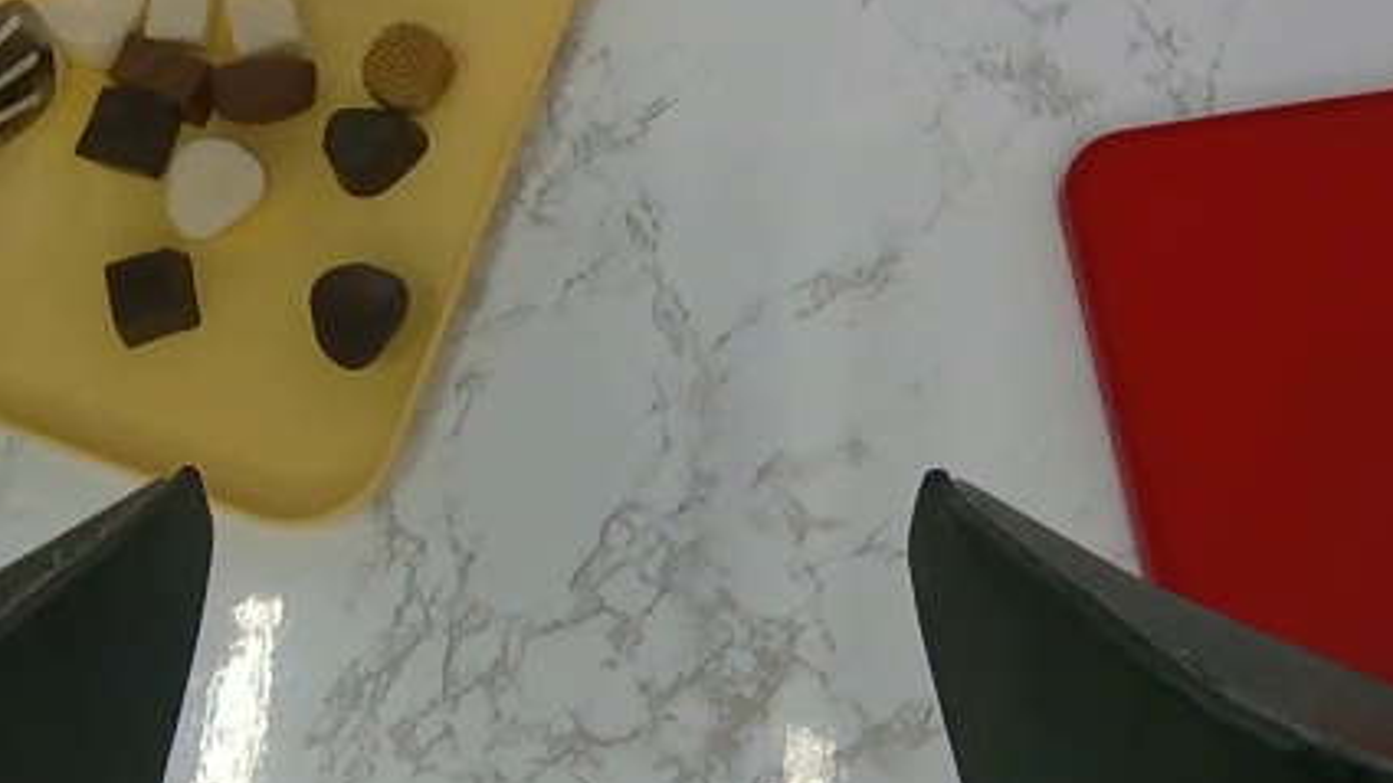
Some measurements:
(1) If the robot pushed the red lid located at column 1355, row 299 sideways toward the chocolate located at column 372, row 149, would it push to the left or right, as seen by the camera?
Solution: Left
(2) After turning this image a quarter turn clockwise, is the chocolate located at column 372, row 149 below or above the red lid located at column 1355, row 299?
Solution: Above
